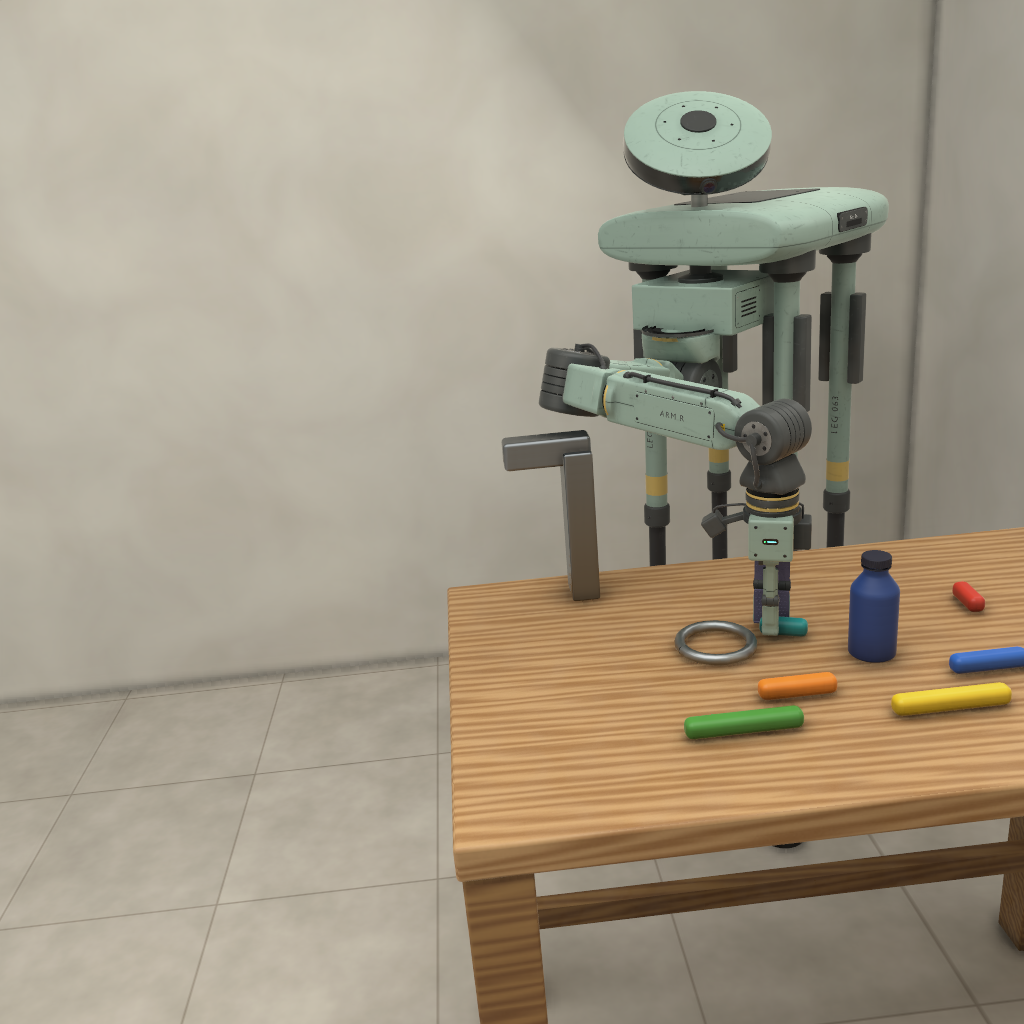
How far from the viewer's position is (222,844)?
2.175 meters

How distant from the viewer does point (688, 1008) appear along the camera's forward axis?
5.465ft

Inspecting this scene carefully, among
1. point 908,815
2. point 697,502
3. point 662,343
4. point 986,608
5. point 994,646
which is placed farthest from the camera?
point 697,502

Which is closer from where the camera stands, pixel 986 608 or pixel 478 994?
pixel 478 994

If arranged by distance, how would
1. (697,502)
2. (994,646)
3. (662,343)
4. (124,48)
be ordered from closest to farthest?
(994,646) → (662,343) → (124,48) → (697,502)

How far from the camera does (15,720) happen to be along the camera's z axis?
108.62 inches

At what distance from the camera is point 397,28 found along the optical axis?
2.322m

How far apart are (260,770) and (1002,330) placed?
2053 millimetres

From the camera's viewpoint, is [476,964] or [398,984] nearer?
[476,964]

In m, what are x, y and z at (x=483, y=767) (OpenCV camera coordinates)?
(-0.030, 0.272, 1.041)

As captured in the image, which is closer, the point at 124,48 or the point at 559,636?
the point at 559,636

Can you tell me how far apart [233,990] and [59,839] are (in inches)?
27.86

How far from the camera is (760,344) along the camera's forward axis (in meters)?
2.647

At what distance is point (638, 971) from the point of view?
1748 mm

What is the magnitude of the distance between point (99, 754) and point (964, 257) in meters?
2.519

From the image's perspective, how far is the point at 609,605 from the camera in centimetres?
137.7

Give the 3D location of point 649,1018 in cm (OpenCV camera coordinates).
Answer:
(23.2, 85.6, 165.3)

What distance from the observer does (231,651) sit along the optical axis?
9.345 ft

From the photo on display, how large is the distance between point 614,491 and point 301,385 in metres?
0.907

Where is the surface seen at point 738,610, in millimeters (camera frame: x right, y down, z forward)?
(308, 134, 1331)

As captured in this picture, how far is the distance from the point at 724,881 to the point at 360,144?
72.94 inches

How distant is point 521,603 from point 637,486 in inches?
55.61

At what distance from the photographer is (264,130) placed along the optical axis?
2.377 metres
